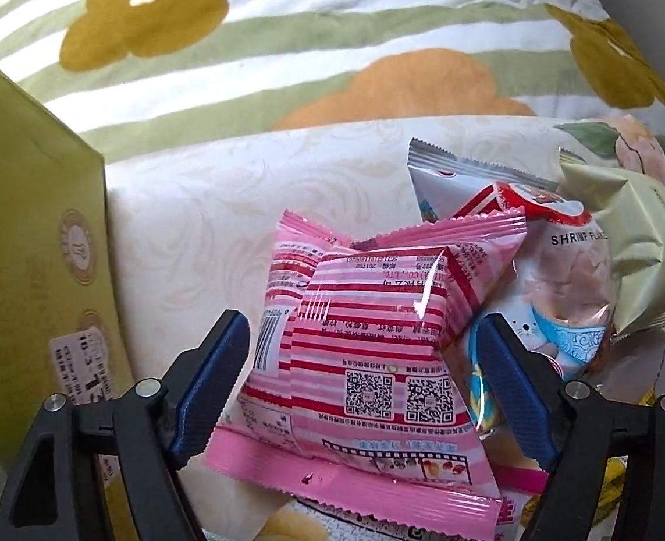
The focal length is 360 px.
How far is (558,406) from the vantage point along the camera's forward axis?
0.215 ft

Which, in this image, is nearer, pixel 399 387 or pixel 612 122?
pixel 399 387

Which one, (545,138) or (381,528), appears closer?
(381,528)

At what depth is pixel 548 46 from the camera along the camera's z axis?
338 millimetres

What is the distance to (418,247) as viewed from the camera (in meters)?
0.11

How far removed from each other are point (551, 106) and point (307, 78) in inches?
11.16

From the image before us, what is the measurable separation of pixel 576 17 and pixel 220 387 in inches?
26.06

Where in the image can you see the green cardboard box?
(15, 239)

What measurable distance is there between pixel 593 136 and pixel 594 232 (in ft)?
0.42

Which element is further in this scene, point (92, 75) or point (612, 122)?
point (92, 75)

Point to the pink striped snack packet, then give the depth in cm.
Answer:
(365, 350), 9.7 cm

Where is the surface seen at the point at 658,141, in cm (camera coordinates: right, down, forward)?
(44.5, -16.1, 31.2)

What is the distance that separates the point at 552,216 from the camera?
113 millimetres

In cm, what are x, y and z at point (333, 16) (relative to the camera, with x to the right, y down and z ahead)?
(-0.6, -32.2, 37.6)

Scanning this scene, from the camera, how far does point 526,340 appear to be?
0.11 meters

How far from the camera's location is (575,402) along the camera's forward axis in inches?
2.51

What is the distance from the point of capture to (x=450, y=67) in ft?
1.09

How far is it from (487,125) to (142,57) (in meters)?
0.41

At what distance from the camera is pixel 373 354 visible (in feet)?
0.31
